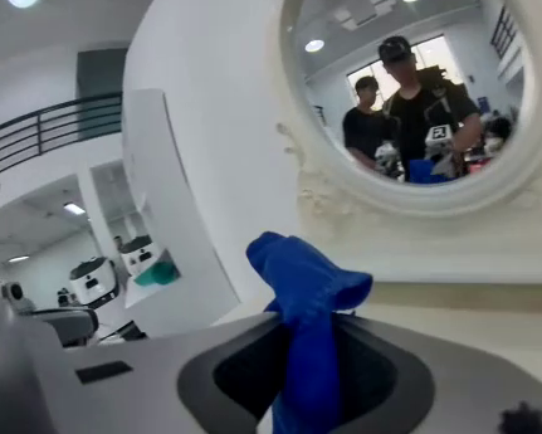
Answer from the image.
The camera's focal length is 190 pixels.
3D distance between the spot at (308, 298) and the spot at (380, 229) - 0.324 m
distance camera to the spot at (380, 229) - 0.343 m
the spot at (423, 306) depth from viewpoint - 0.240 m
